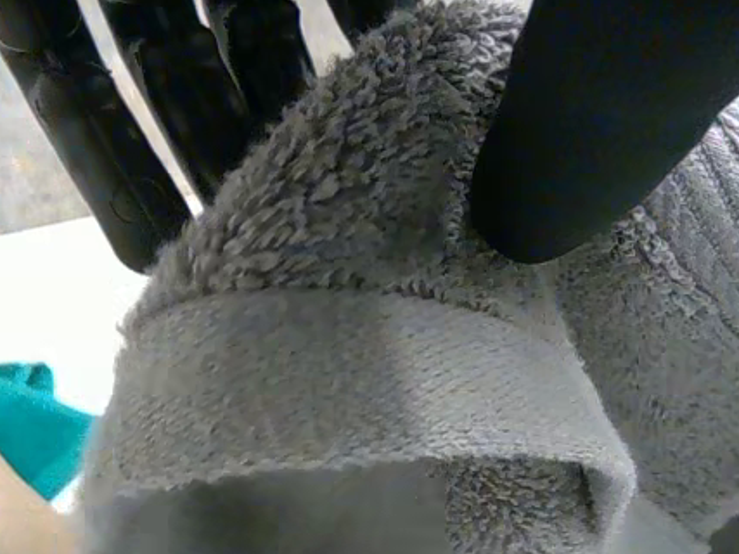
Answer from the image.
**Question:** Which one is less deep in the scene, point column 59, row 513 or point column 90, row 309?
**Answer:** point column 59, row 513

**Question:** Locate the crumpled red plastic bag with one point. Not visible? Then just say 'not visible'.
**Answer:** not visible

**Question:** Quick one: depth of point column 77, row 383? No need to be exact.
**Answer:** 42 cm

